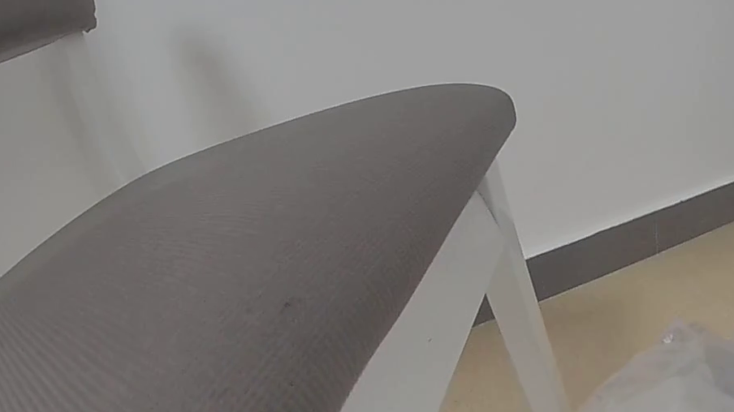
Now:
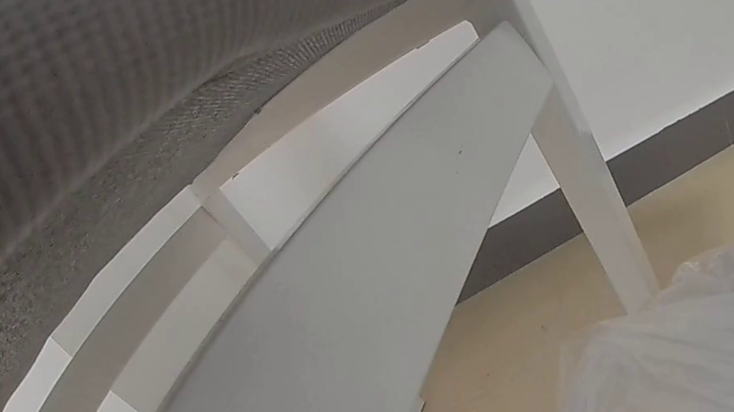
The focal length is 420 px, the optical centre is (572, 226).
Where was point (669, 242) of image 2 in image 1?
[583, 338]
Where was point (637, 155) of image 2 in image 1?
[562, 255]
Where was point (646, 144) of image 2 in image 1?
[574, 246]
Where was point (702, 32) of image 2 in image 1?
[648, 151]
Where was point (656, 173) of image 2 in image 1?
[579, 272]
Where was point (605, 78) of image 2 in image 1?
[551, 179]
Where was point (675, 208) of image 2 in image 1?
[594, 307]
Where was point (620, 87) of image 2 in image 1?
[563, 189]
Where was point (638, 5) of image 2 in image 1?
[594, 119]
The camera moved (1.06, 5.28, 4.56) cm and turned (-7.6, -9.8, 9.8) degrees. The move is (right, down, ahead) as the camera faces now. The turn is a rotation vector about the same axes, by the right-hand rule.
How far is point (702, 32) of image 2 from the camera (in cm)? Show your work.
In image 1: (648, 151)
Lens distortion: too large to triangulate
Estimated depth: about 58.7 cm
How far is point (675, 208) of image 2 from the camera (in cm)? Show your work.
In image 1: (594, 307)
Lens distortion: small
Without the rotation = (594, 307) rotated by (7.6, 9.8, -9.8) degrees = (675, 241)
Shift in y = 241 - 208 = 33 px
Pixels from centre = 241 - 226 = 15 px
Depth = (focal length * move down - pixels from centre * move ahead) / shift = (420 * 5.28 - 15 * 4.56) / 33 = (2217.6 - 68.4) / 33 = 2149.2 / 33 = 65.1 cm
